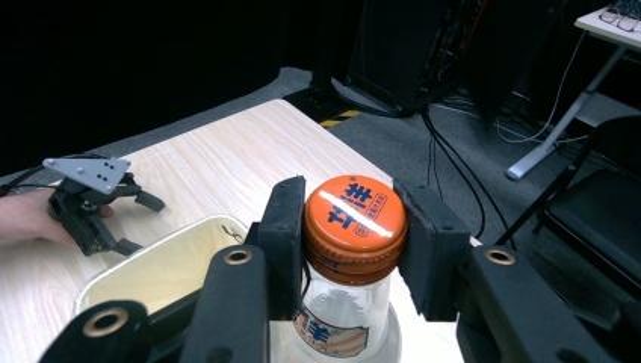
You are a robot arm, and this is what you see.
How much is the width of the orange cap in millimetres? 26
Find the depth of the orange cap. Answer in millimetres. 87
